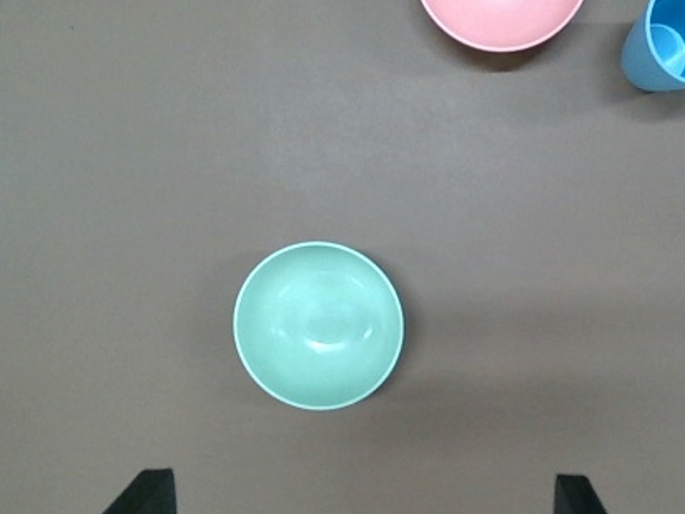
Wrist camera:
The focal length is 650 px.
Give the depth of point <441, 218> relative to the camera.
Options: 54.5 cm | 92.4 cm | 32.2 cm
54.5 cm
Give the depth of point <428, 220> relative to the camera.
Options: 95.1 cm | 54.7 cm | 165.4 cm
54.7 cm
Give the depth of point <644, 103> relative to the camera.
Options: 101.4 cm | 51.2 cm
51.2 cm
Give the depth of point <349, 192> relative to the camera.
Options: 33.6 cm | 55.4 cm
55.4 cm
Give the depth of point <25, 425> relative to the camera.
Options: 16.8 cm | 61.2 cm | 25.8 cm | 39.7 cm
61.2 cm
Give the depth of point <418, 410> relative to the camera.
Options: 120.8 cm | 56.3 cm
56.3 cm
